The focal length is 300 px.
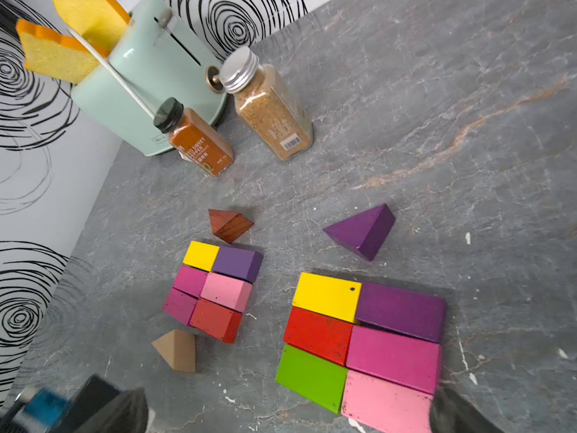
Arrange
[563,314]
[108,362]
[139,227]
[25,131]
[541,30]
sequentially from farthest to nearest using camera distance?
[25,131]
[139,227]
[108,362]
[541,30]
[563,314]

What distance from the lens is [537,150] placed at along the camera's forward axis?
8.67 inches

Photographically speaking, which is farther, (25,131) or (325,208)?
(25,131)

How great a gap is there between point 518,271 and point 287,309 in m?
0.182

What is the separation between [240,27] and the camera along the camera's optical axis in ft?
1.971

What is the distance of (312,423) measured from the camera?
0.736 feet

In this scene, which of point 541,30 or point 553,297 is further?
point 541,30

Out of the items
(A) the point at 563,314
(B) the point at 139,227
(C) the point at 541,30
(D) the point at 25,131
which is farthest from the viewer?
(D) the point at 25,131

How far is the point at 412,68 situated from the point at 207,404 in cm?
38.4

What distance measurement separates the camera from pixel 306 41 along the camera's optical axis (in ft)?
1.532

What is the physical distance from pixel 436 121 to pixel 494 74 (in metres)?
0.056

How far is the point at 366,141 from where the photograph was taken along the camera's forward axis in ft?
1.038

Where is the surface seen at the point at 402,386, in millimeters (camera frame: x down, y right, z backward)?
(105, 75, -191)

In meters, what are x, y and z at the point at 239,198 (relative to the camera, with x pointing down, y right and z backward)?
(-0.021, -0.065, -0.397)

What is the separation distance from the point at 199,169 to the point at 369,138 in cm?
29.0

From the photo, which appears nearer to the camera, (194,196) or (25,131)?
(194,196)

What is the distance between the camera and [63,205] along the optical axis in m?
0.718

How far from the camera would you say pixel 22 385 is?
21.01 inches

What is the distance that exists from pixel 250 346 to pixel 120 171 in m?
0.587

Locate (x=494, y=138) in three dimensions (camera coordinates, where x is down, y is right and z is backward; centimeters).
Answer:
(-5.7, 16.5, -24.2)

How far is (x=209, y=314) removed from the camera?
1.041 ft

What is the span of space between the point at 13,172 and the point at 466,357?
872 mm

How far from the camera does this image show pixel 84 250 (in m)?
0.631
